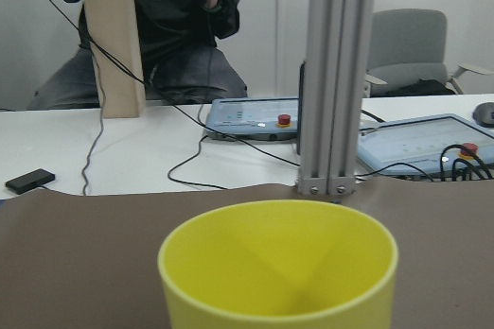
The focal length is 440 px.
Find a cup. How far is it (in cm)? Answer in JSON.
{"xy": [280, 285], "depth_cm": 16.6}
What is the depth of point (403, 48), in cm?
192.4
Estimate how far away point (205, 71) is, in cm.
122.9
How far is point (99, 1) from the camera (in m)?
0.953
